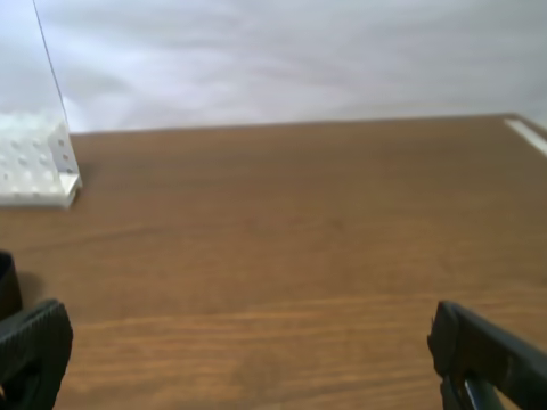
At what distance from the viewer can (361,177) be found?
0.489 m

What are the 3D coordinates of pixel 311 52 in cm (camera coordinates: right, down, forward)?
(5.7, -23.1, 57.1)

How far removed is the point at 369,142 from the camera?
0.575m

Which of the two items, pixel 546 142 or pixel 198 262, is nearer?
pixel 198 262

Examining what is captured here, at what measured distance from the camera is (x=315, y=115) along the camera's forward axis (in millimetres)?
630

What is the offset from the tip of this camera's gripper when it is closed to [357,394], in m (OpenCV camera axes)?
(0.061, 0.096, 0.150)

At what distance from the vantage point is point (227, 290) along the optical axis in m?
0.318

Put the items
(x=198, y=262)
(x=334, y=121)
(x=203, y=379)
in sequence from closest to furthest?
(x=203, y=379), (x=198, y=262), (x=334, y=121)

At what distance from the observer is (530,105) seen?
69.4cm

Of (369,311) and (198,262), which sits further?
(198,262)

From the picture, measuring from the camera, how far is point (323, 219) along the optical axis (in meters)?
0.411

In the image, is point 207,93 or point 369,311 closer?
point 369,311

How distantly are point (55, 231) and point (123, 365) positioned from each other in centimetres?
19.2

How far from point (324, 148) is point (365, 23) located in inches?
7.76

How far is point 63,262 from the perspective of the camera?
33.7 centimetres

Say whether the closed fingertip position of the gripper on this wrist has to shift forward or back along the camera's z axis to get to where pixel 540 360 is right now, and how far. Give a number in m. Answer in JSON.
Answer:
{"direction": "back", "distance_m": 0.027}

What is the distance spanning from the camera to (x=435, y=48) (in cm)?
60.2

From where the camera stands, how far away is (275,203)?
43.3 centimetres

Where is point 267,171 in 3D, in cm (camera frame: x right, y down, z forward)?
(-0.9, -4.4, 49.4)

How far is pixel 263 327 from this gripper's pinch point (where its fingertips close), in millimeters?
202

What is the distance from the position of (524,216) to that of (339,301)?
26.0cm

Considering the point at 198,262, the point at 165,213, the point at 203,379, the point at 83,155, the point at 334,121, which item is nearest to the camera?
the point at 203,379

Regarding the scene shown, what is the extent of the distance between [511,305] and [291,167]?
287 millimetres

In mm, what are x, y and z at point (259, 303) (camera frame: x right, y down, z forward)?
(-12, 82, 308)

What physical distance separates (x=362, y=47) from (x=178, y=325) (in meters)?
0.495

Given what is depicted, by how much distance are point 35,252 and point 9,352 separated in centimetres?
32.9

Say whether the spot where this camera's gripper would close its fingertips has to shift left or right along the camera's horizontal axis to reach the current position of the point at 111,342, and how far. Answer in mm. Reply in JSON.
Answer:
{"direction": "left", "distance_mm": 116}
